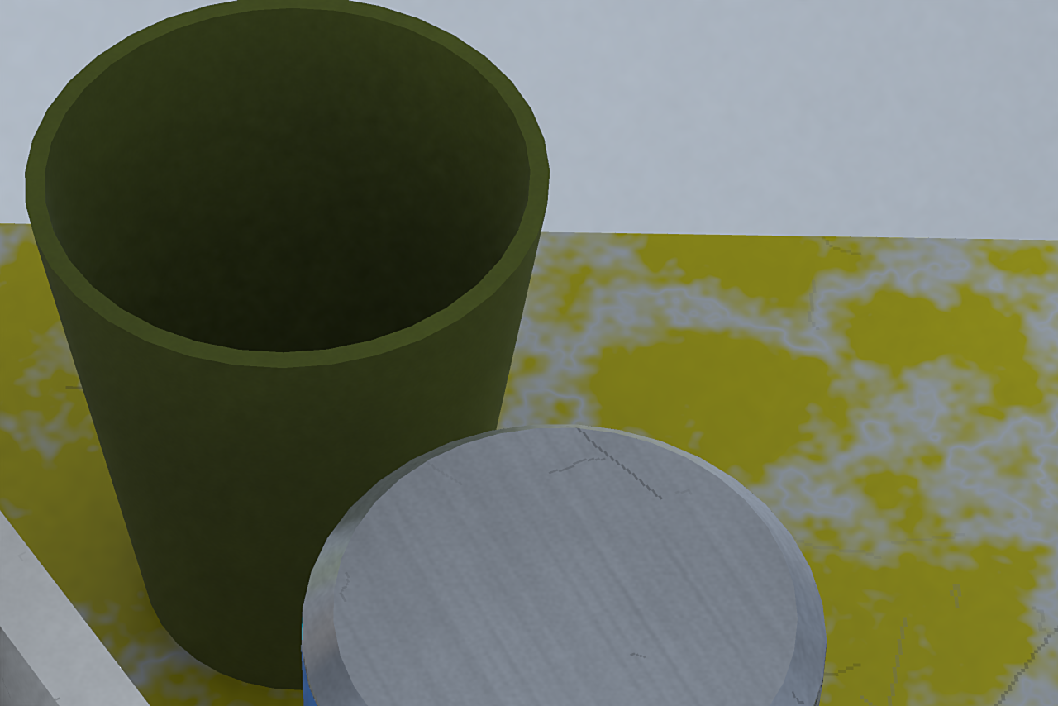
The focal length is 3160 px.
Is the point at (568,48) or the point at (502,179) the nearer one?
Answer:
The point at (502,179).
Is the cup at (280,245) farther from the camera than the point at (131,344), or is it the other way around?
Answer:
The cup at (280,245).
How far away from the viewer does the point at (192,613) sit? A rough figure will do. Write numbers in words.
Answer:
Five hundred twenty-three millimetres.
If I'm looking through this camera, how far away is the point at (957,555)? A rough figure will do. Write numbers in words.
Answer:
Five hundred fifty-seven millimetres.
I need to know which of the point at (293,184) and the point at (680,462) is farther from the camera.
Answer:
The point at (293,184).
